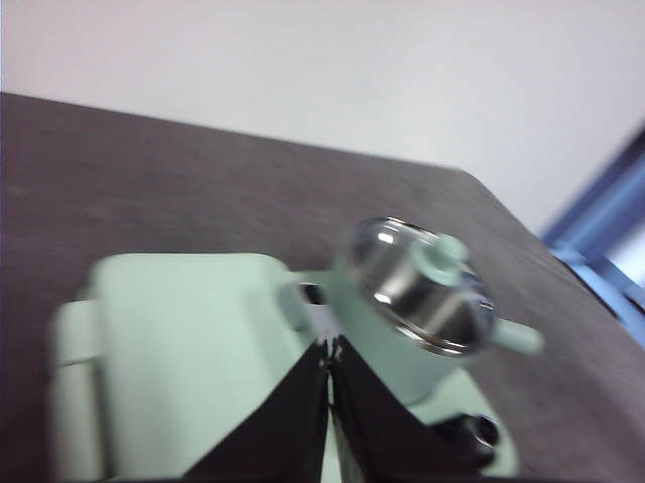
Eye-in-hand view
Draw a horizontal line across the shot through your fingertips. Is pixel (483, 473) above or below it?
below

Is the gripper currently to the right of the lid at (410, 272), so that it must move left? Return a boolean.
false

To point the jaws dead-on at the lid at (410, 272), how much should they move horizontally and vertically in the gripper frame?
right 0.070 meters, down 0.096 meters

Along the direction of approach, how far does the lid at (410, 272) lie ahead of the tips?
approximately 0.266 meters

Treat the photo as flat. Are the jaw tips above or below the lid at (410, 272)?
below

